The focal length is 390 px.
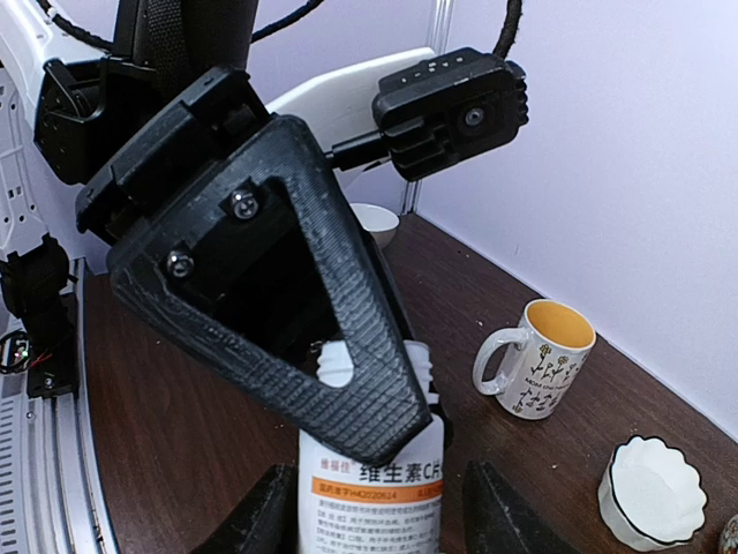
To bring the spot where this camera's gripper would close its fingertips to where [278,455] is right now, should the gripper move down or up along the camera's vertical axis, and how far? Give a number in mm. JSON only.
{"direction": "down", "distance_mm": 119}

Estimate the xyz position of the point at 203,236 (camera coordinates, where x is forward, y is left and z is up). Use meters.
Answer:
(0.086, 0.040, 0.009)

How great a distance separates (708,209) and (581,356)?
12.89 inches

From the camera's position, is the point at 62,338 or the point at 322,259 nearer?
the point at 322,259

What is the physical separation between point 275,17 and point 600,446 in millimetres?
799

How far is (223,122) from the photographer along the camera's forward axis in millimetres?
96

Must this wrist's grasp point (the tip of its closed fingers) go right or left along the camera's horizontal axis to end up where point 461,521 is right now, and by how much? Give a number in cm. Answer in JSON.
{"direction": "right", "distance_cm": 7.8}

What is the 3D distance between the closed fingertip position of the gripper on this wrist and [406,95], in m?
0.114

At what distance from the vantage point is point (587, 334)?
0.388 metres

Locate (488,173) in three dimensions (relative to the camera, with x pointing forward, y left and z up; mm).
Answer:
(748, -229, 203)

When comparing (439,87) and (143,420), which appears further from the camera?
(143,420)

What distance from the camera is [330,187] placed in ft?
0.277

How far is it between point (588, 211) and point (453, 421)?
422mm

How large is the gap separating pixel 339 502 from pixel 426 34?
2.917 ft

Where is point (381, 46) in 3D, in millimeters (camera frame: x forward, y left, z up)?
(701, -14, 460)

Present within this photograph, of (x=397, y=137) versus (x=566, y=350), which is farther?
(x=566, y=350)

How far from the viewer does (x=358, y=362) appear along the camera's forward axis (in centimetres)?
7.2

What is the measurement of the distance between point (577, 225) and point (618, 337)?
0.207 m

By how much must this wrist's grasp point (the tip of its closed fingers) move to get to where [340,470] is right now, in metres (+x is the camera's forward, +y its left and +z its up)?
(-0.022, 0.008, 0.016)

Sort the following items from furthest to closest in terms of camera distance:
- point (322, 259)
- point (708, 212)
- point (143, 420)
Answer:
point (708, 212) → point (143, 420) → point (322, 259)

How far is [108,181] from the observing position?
0.086 metres

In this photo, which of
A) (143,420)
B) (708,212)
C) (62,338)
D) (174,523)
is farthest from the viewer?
(708,212)

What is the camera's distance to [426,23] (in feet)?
2.432

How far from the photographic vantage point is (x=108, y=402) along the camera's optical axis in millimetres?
348

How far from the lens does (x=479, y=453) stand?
0.375 meters

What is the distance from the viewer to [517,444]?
0.386m

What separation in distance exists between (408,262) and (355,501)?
0.642 m
